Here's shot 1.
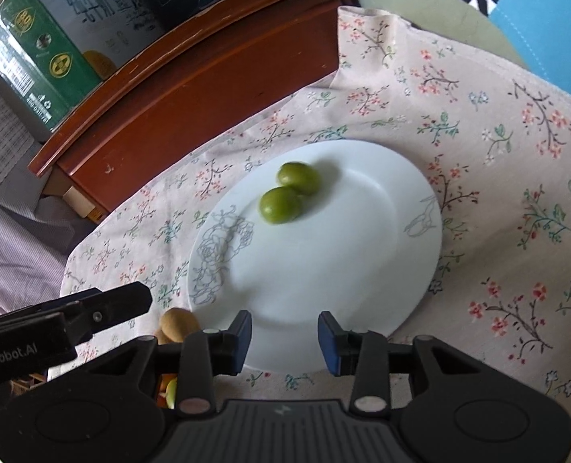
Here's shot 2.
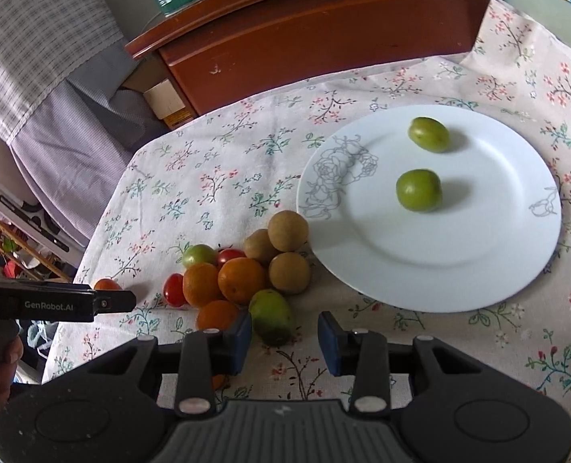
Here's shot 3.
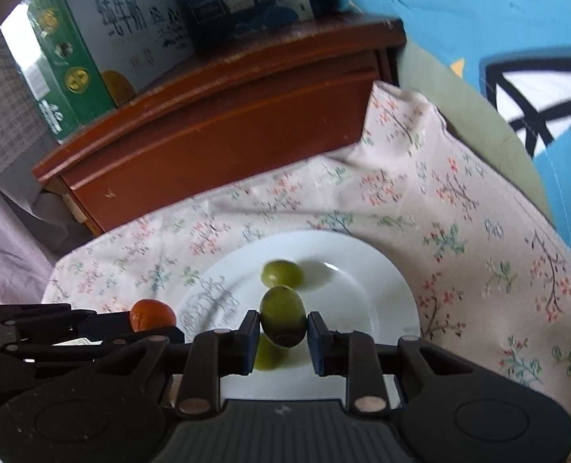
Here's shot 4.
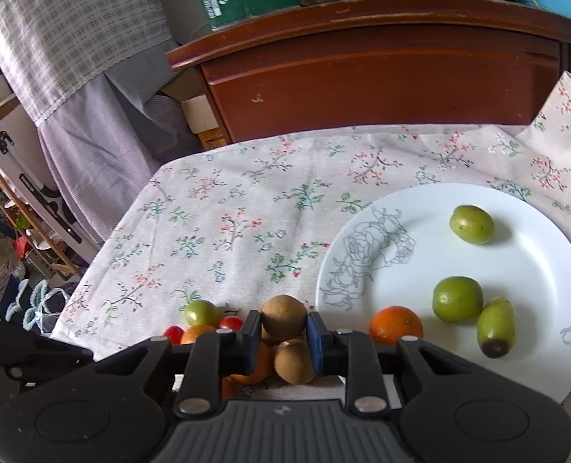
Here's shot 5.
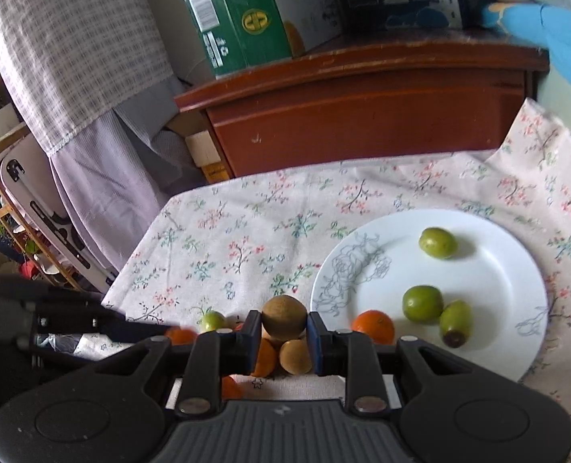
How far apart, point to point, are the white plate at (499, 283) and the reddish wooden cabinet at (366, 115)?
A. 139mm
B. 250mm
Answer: B
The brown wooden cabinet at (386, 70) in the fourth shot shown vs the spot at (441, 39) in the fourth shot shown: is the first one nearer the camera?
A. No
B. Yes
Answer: A
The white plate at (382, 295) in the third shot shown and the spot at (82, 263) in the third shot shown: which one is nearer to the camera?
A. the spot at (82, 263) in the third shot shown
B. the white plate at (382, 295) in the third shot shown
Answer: B
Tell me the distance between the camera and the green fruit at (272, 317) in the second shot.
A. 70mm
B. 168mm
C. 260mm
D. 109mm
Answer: B
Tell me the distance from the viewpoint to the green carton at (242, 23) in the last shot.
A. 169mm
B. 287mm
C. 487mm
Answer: B
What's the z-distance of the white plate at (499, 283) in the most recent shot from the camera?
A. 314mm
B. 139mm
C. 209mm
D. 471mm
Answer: C
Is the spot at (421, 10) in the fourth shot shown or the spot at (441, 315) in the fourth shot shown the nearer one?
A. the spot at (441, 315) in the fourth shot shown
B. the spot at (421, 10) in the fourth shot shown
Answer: A
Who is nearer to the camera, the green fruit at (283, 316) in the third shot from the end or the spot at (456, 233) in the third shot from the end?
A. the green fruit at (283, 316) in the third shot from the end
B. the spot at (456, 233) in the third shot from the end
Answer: A
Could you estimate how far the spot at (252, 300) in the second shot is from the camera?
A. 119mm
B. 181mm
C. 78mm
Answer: B
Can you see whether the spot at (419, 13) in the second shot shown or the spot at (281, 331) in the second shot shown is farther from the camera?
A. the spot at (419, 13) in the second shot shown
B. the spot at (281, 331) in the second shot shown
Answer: A
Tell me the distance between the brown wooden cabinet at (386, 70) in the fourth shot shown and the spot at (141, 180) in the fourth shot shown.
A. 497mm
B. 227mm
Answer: A
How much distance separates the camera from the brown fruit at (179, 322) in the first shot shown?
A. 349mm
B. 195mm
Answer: B
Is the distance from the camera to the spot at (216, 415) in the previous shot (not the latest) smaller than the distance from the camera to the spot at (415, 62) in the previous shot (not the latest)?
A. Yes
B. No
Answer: A
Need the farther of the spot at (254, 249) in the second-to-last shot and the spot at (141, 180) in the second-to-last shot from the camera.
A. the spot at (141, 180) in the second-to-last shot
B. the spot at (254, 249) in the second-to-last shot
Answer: A
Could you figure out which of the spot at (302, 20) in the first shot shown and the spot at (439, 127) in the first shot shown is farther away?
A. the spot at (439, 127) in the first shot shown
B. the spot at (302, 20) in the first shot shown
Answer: B
